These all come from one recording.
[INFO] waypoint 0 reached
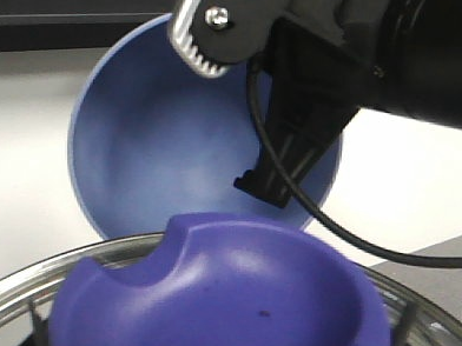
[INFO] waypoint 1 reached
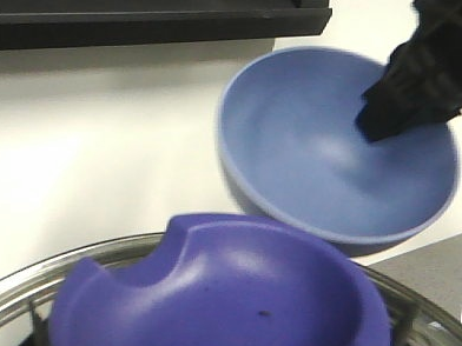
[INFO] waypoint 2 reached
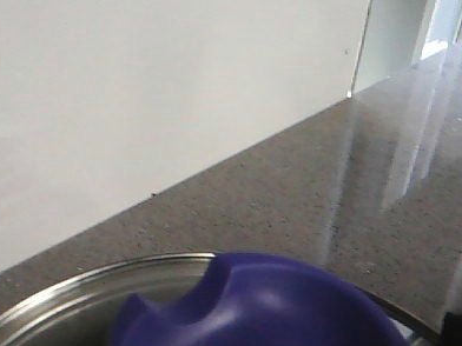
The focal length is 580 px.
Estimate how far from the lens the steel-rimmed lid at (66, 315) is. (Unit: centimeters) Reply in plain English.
Estimated at 18.6 cm.
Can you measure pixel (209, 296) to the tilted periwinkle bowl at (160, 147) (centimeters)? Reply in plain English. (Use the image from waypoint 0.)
About 23.1 cm, straight-line.
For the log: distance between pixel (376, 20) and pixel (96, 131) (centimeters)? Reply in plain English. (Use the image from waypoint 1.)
I'd say 33.6 cm.
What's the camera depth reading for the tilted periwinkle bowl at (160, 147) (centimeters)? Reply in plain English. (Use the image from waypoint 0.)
About 33.7 cm from the camera.
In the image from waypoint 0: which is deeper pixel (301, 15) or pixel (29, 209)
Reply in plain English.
Pixel (29, 209) sits farther back.
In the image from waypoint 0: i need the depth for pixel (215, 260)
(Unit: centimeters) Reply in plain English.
Around 11.7 cm.
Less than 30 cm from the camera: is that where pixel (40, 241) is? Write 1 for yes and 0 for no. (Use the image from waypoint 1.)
0
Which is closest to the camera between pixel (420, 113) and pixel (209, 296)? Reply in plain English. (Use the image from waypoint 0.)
Pixel (209, 296) is closer.
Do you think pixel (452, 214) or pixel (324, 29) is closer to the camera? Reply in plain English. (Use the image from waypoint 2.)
Pixel (452, 214) is in front.
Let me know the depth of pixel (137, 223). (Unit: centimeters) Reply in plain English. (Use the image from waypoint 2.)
Roughly 46.5 cm from the viewpoint.
